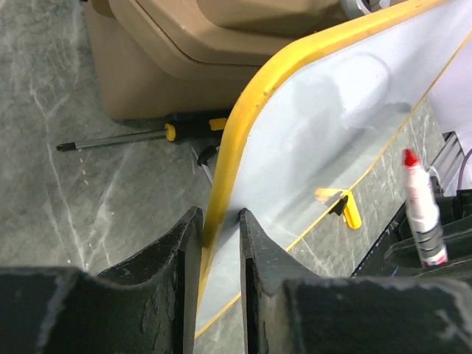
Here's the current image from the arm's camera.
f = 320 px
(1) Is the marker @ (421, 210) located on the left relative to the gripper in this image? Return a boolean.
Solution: false
